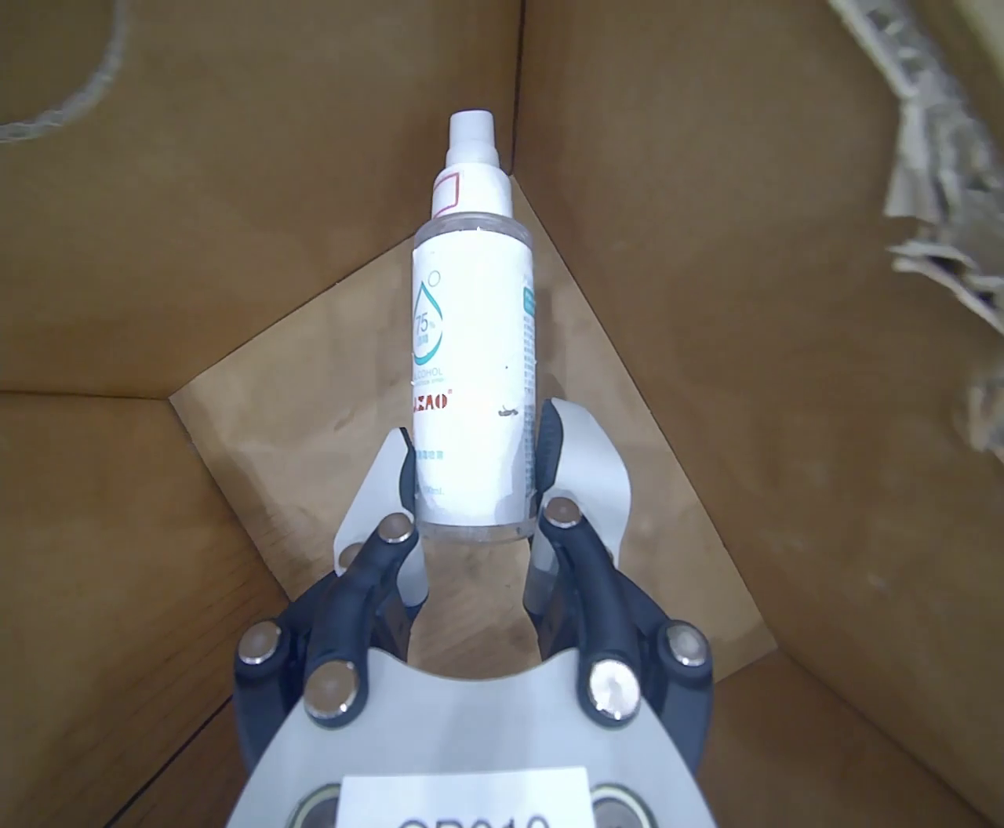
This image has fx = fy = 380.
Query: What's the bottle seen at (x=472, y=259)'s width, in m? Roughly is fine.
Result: 0.03
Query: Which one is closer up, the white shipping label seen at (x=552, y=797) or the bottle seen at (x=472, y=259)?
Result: white shipping label
